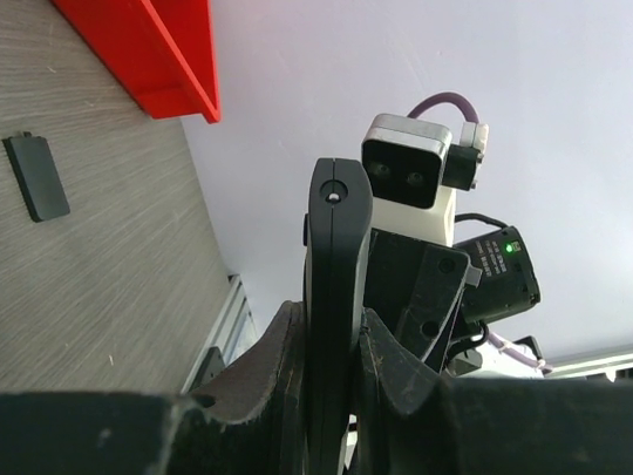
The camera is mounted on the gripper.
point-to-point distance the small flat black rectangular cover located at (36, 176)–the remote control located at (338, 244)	304mm
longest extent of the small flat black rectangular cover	59mm
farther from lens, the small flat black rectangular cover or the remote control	the small flat black rectangular cover
